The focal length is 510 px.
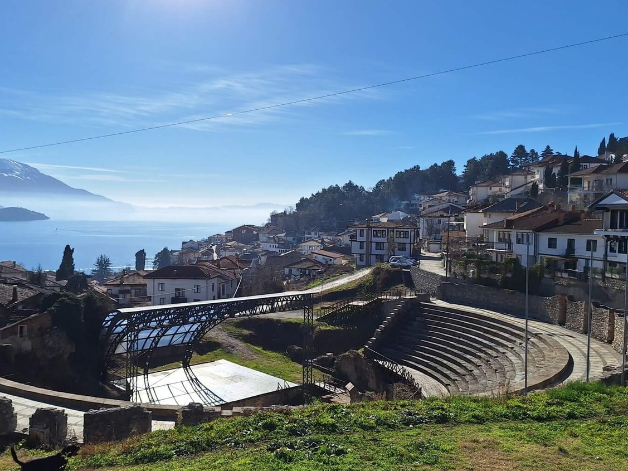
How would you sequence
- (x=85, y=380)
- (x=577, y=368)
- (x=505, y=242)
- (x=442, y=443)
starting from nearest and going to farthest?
1. (x=442, y=443)
2. (x=577, y=368)
3. (x=85, y=380)
4. (x=505, y=242)

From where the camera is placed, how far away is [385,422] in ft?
44.1

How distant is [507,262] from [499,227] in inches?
469

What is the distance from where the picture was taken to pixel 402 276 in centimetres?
5185

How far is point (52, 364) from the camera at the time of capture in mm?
31444

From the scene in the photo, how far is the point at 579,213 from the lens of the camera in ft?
146

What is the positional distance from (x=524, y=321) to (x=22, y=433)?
93.1ft

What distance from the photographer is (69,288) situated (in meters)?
51.3

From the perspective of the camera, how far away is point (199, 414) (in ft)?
56.4

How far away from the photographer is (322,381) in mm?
34440

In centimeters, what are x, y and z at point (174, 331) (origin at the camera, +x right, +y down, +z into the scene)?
(-931, 640, 3364)

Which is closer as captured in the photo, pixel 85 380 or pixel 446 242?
pixel 85 380

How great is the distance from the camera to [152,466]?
11.1 metres

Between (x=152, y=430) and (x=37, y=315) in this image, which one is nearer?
(x=152, y=430)

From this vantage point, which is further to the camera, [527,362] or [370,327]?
[370,327]

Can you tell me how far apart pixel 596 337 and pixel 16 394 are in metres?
29.6

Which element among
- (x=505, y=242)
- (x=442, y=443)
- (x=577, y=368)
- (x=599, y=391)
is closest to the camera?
(x=442, y=443)

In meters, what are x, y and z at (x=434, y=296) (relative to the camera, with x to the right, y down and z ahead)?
(9.80, 5.02, 43.97)

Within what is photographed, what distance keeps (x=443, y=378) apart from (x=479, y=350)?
2.71 metres

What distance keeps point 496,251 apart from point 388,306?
36.3ft

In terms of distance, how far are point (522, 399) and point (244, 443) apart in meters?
8.37

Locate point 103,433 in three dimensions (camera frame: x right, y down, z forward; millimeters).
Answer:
(-6791, 6397, 16117)

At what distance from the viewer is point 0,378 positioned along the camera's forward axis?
932 inches
